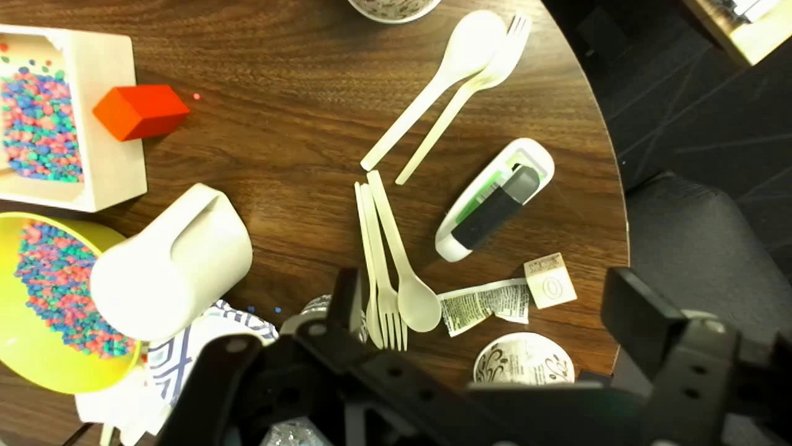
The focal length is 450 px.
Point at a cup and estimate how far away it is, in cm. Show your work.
Position in the image: (523, 360)
Endpoints: (476, 358), (570, 358)
Apparent size = 570 − 476 = 94 px
Physical size ≈ 8.1 cm
Depth = focal length × physical size / apparent size = 450 × 8.1 / 94 = 38.8 cm
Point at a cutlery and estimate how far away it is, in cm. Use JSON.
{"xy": [487, 79], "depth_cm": 33.5}
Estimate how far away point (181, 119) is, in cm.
38.3
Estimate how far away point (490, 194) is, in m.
0.313
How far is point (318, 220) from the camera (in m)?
0.400
